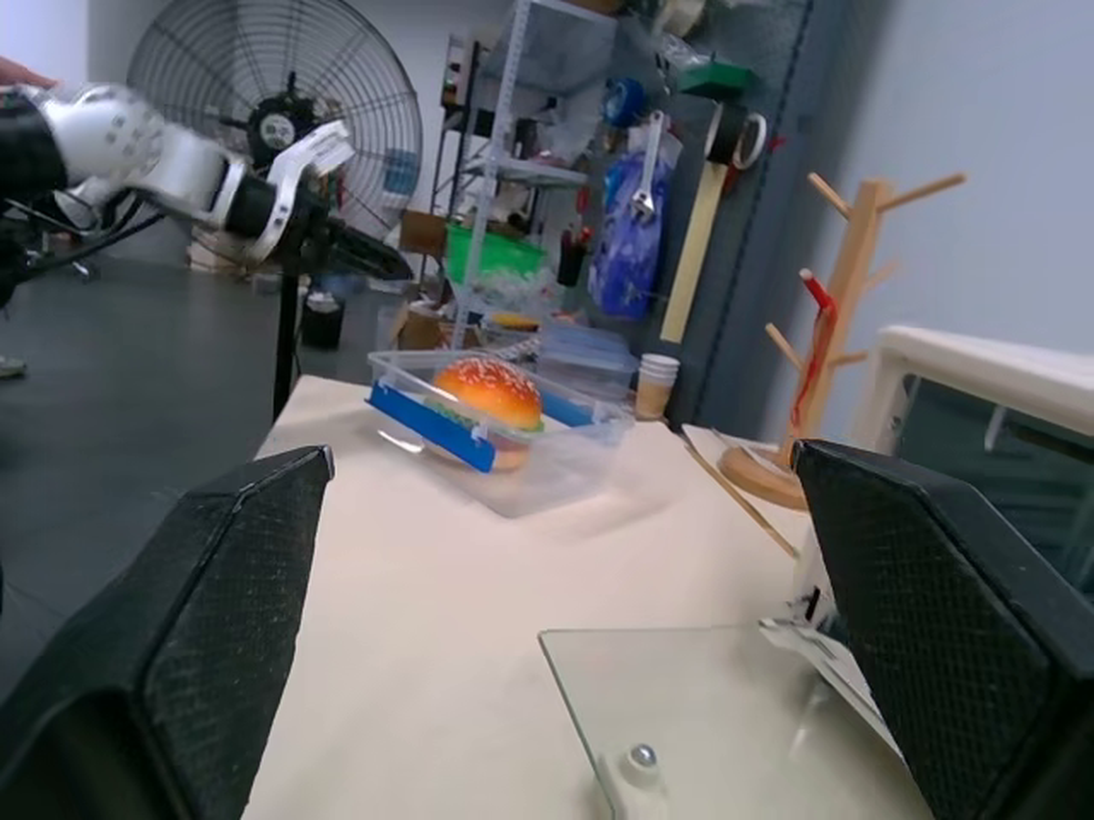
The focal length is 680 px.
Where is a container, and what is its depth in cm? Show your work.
Location: (571, 453)
Edge pixels: (372, 386), (604, 478)
Size in the image = √((604 - 372)² + (478 - 386)²) = 250 px
True size ≈ 19.8 cm
Depth = focal length × true size / size in the image = 680 × 19.8 / 250 = 53.9 cm
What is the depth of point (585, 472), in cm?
53.9
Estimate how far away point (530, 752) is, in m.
0.270
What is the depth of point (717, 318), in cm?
106.4
